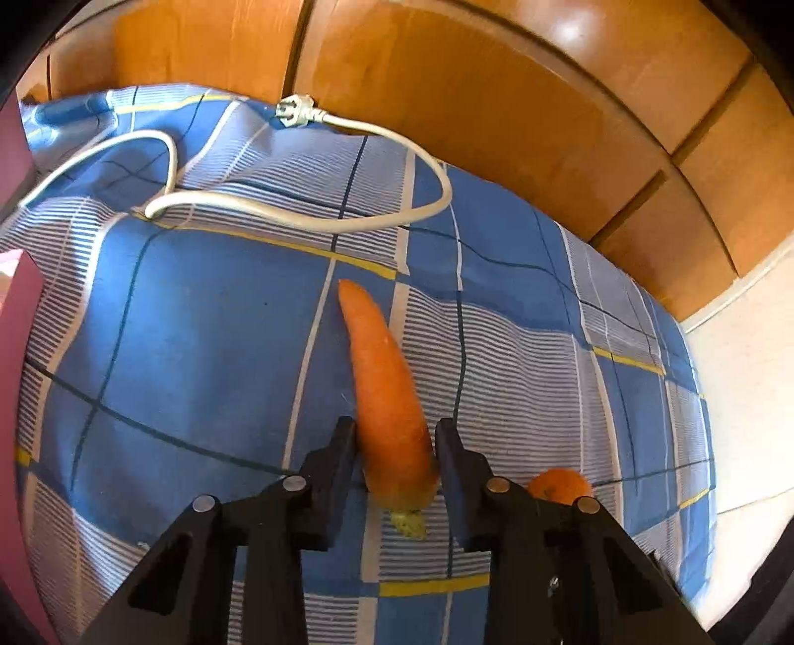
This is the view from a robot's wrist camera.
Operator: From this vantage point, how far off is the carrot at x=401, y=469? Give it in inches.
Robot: around 4.1 in
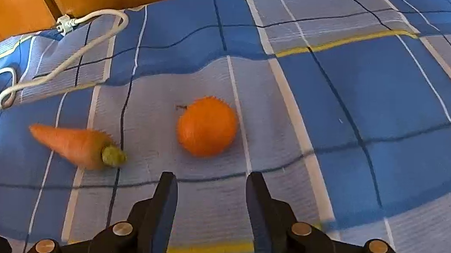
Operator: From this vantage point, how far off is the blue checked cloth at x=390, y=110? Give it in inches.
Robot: around 6.4 in
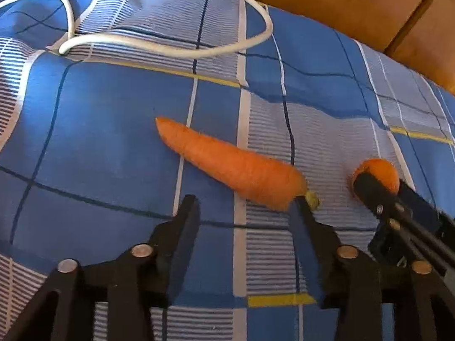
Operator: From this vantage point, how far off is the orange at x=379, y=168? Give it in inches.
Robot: around 6.9 in
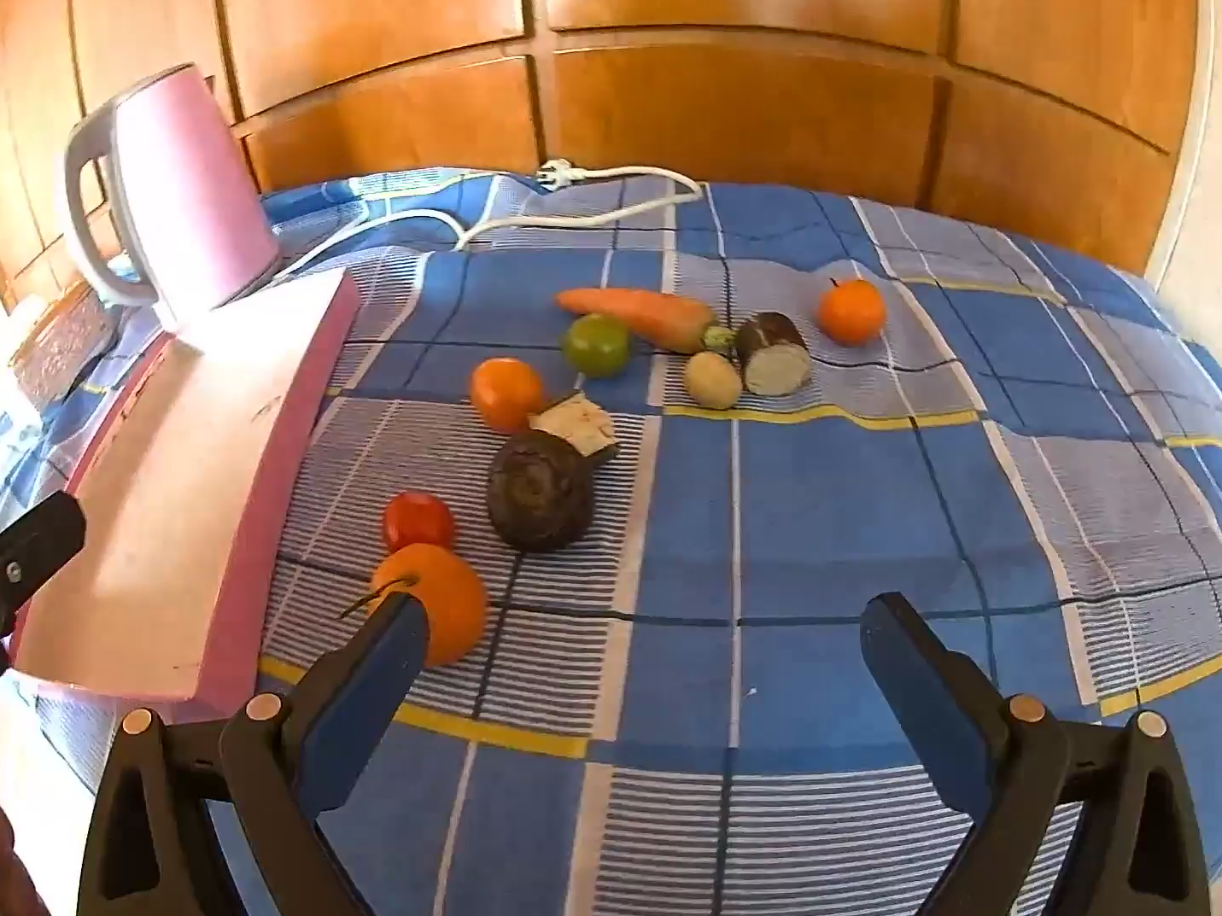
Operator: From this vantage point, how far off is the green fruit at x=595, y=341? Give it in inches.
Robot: around 10.1 in
